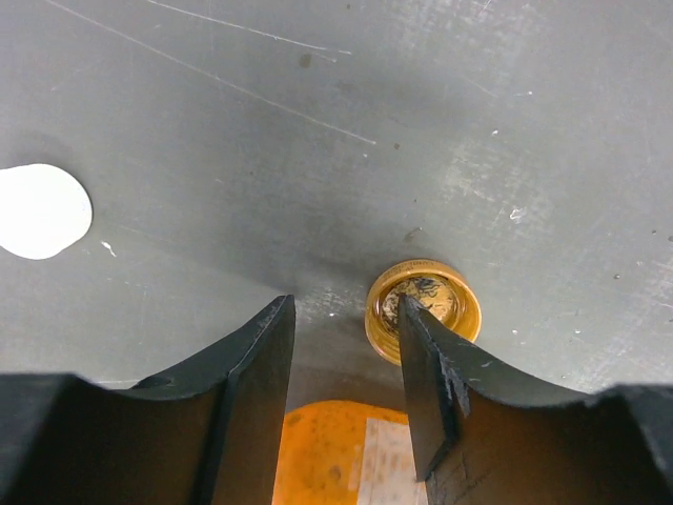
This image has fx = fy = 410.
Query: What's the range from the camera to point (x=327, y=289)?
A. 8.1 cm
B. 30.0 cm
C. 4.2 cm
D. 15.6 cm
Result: D.
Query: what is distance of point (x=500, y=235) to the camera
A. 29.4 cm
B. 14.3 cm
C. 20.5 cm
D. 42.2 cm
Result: B.
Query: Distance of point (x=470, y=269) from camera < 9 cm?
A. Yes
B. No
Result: B.
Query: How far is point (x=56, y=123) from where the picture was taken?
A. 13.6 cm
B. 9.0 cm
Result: A.
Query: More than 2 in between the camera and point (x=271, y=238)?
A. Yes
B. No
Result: A.
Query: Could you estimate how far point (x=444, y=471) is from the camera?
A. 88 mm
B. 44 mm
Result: A.
